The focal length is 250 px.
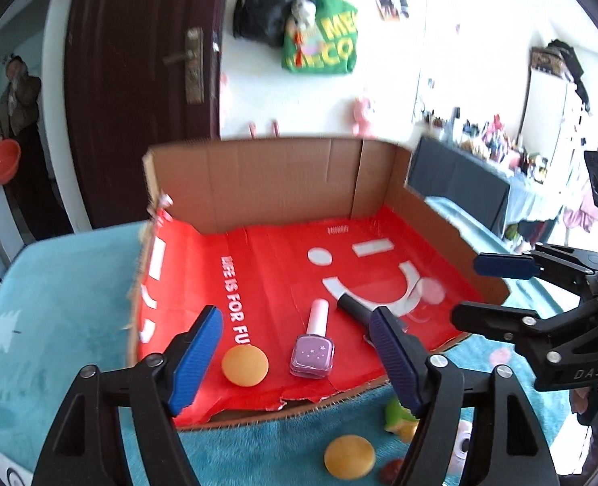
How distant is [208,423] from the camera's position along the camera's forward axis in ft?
0.40

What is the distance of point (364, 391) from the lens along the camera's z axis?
5.80 inches

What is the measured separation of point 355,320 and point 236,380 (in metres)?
0.13

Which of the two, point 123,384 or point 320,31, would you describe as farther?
point 320,31

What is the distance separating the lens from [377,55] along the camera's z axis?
0.94 meters

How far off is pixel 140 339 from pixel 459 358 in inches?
11.90

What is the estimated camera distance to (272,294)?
0.860 ft

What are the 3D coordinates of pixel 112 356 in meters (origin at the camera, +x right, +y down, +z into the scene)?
(-0.183, 0.111, 0.174)

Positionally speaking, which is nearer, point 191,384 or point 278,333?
point 191,384

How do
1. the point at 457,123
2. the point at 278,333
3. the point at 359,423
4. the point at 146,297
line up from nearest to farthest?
the point at 359,423 < the point at 146,297 < the point at 278,333 < the point at 457,123

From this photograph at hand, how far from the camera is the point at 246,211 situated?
33.8 cm

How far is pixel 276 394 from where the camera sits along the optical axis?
0.17 metres

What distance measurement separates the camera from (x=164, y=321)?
0.626ft

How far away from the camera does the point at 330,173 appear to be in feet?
1.13

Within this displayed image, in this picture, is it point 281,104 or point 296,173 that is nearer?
point 296,173

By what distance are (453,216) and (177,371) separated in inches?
22.57

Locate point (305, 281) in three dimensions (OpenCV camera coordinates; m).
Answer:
(0.008, 0.044, 0.283)

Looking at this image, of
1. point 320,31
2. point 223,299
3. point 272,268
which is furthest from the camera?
point 320,31

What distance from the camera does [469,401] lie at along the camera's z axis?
55 mm

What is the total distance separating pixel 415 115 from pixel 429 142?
0.580 ft

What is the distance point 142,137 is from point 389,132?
47.66 inches

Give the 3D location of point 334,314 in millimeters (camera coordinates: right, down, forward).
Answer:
(37, 73, 248)

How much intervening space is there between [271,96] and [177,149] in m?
0.91
